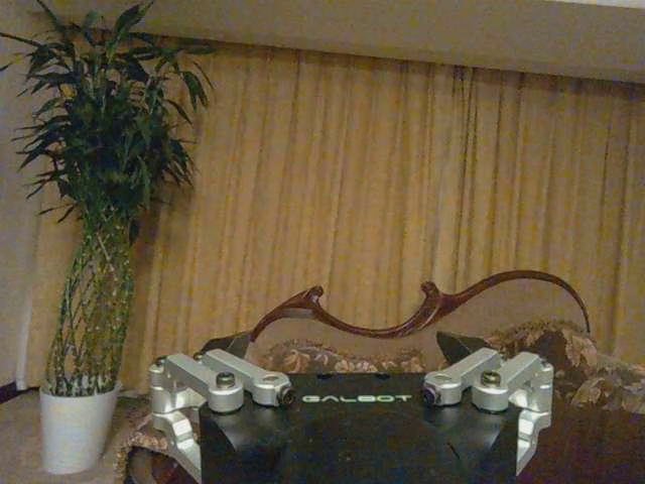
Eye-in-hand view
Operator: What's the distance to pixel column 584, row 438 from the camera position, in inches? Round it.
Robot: Approximately 25 inches.
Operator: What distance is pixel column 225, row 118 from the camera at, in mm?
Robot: It's roughly 2500 millimeters from the lens.
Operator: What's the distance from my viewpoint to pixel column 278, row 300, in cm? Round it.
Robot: 247 centimeters, roughly.
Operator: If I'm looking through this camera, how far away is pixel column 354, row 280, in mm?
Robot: Somewhere near 2490 millimeters.
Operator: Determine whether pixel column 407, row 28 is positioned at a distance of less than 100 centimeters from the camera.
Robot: no
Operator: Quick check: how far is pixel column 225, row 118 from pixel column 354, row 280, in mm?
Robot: Approximately 1306 millimeters.
